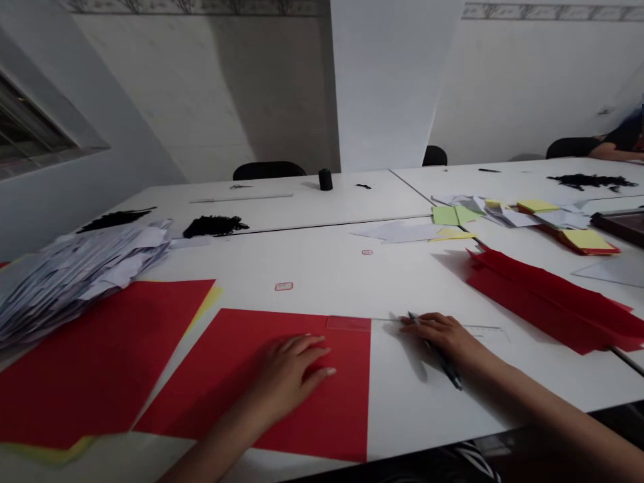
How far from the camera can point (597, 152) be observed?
107.7cm

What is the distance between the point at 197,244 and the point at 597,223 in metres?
1.16

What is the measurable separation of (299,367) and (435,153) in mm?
1832

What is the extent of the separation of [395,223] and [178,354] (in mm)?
628

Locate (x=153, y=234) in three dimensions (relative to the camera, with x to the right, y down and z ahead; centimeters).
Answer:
(-38.8, -2.3, 55.3)

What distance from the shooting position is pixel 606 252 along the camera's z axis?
17.61 inches

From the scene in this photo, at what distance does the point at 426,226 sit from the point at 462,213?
0.533ft

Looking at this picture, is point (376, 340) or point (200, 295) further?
point (200, 295)

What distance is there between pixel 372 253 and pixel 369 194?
43.1 cm

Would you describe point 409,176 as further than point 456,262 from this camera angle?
Yes

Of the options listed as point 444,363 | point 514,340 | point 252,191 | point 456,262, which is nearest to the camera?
point 444,363

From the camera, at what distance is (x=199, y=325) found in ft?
1.40

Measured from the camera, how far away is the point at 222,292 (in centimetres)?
48.8

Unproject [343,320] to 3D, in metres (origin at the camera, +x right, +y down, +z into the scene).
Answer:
(0.043, 0.194, 0.394)

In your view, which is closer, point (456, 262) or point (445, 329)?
point (445, 329)

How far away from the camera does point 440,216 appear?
65.8 centimetres

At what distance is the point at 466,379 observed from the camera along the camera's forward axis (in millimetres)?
260

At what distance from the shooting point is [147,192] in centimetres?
108.4

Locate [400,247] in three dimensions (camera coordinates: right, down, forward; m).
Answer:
(0.221, 0.019, 0.562)

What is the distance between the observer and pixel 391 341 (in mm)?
349

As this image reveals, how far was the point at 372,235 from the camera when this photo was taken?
0.61 m

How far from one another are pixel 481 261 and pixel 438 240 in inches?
5.53

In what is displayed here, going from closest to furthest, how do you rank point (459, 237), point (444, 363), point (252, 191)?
point (444, 363) → point (459, 237) → point (252, 191)
